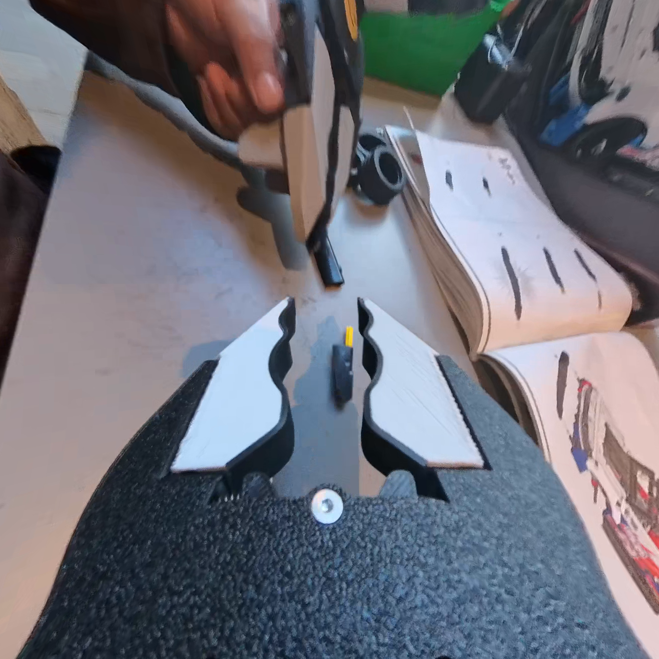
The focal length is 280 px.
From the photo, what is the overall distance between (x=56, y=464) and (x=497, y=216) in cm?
37.7

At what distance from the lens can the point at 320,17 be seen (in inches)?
5.63

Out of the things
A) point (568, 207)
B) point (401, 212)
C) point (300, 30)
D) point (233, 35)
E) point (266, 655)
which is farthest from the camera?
point (568, 207)

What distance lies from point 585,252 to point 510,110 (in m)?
0.266

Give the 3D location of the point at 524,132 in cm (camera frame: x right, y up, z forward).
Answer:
(27.2, 27.4, 38.6)

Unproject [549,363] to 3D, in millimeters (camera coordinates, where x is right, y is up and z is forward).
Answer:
(165, -26, 207)

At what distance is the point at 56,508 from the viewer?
0.126m

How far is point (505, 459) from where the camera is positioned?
0.210 ft

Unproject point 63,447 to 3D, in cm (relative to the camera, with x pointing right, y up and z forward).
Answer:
(-13.0, -5.7, 13.5)

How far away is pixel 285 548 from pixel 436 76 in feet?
1.646

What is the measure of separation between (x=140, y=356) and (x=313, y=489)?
0.125m

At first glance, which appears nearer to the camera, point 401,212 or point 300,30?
point 300,30

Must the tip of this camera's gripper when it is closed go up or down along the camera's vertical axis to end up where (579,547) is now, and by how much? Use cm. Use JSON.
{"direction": "down", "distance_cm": 5.3}

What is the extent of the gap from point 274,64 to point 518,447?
0.206 m

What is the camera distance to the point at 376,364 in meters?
0.096

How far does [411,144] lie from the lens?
0.966 ft

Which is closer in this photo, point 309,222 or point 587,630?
point 587,630

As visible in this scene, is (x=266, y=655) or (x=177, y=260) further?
(x=177, y=260)

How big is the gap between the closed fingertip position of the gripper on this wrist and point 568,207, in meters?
0.369

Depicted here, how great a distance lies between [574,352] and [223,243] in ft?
0.954

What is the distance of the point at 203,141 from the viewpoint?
0.236m

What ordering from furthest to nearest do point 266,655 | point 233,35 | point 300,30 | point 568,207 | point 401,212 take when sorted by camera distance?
point 568,207 → point 401,212 → point 233,35 → point 300,30 → point 266,655

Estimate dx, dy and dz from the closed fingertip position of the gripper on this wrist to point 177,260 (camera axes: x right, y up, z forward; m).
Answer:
(-0.103, 0.033, 0.036)

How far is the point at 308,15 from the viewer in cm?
13.1

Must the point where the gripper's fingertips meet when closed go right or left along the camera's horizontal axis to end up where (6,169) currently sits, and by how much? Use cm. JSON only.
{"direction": "left", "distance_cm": 19.1}

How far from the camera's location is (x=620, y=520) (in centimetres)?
19.6

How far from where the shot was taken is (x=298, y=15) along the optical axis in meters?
0.128
